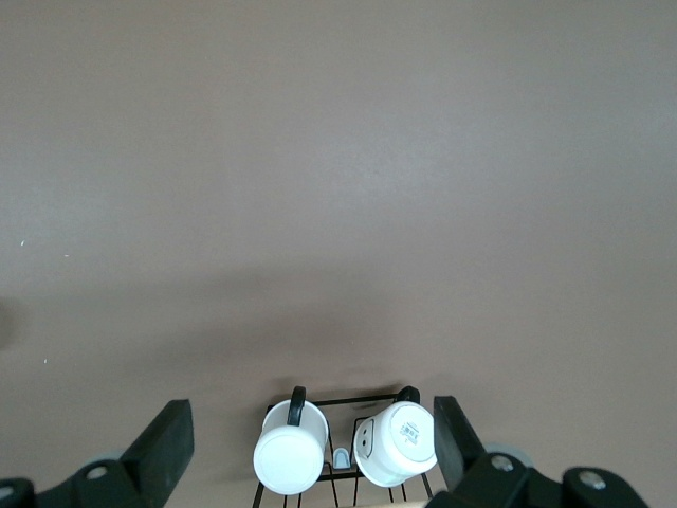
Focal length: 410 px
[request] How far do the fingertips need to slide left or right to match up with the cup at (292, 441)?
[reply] 4.7 cm left
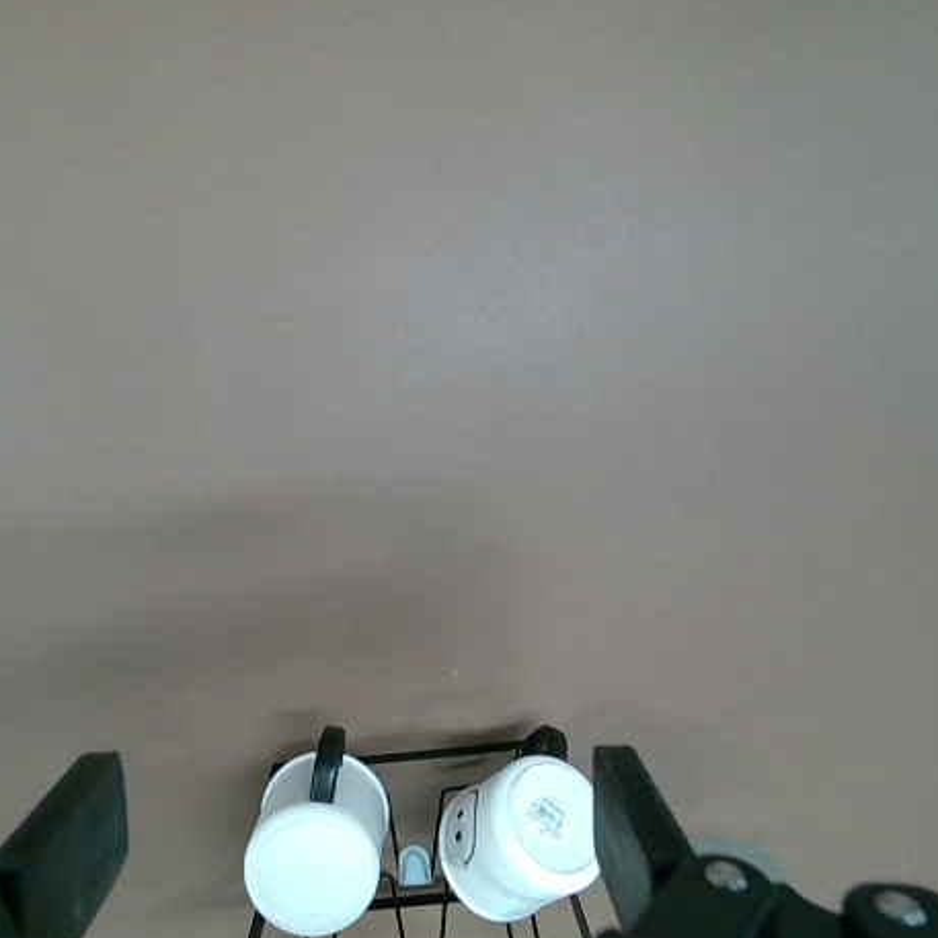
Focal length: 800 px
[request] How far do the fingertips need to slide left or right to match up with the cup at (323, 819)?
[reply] 4.4 cm left
